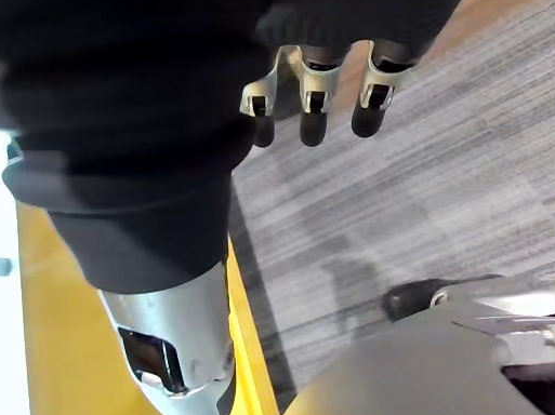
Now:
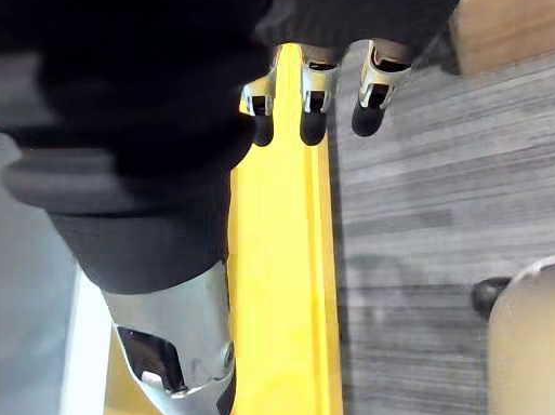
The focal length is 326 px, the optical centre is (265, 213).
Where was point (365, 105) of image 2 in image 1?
on the gripper
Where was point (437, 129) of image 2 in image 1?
[315, 165]
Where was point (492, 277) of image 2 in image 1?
[394, 285]
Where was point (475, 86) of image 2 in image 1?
[334, 124]
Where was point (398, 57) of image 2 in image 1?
on the gripper
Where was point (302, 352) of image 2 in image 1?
out of view
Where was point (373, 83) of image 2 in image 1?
on the gripper
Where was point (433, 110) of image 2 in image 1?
[307, 150]
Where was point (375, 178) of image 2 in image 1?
[277, 220]
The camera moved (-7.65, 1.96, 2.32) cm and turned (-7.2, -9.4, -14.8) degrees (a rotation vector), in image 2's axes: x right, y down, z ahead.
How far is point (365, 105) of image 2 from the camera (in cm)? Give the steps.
Match in image 1: it moves with the camera, so can't triangulate
Estimated depth ≈ 17.2 cm
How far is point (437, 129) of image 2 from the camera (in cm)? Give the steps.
Match in image 1: (315, 165)
Lens distortion: small
Without the rotation = (315, 165) rotated by (7.2, 9.4, 14.8) degrees = (390, 142)
Disparity in x = 390 - 437 = -47 px
Pixels from centre = 390 - 265 = 125 px
Depth = (focal length · move right - pixels from centre · move ahead) / disparity = (326 · (-7.65) - 125 · 2.32) / (-47) = (-2493.9 - 290) / (-47) = -2783.9 / (-47) = 59.2 cm
